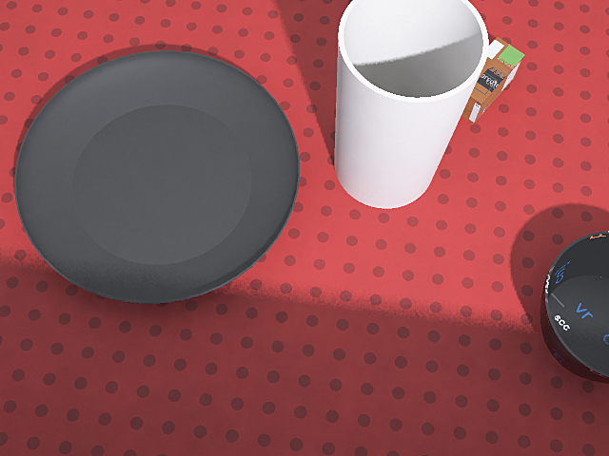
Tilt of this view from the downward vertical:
23°
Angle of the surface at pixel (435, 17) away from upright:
2°
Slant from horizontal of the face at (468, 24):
88°
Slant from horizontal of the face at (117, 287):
29°
